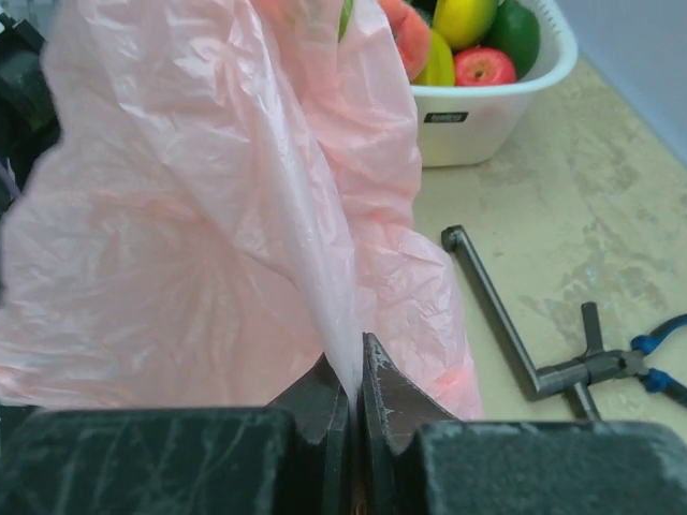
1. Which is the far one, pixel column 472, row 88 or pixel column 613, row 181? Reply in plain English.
Looks like pixel column 613, row 181.
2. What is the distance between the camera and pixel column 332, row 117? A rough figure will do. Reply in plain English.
168 mm from the camera.
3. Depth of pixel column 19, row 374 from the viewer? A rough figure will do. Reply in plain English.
It's roughly 173 mm from the lens.
